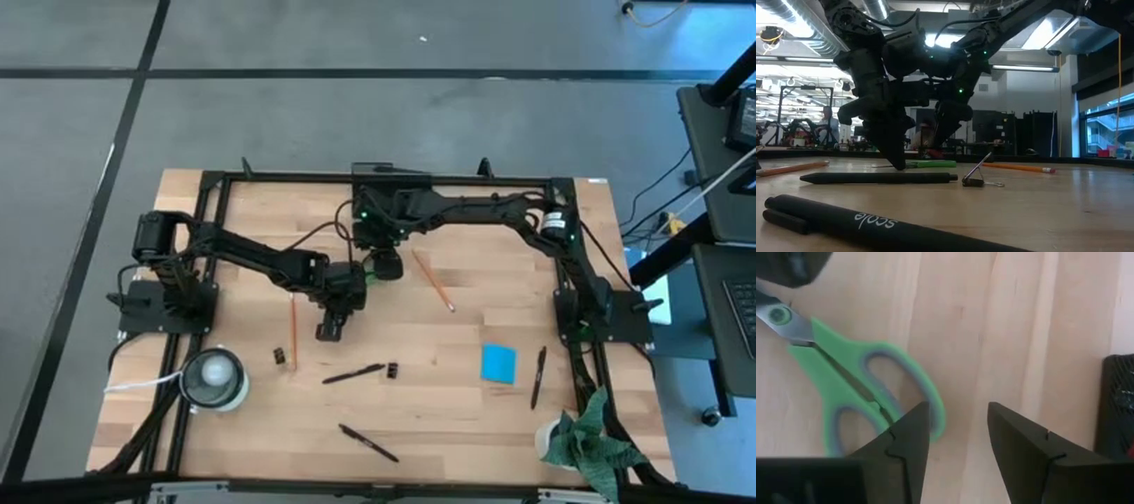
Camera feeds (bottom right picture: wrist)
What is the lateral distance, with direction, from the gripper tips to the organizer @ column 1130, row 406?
Right by 0.109 m.
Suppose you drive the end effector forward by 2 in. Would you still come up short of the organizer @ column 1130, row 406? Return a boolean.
False
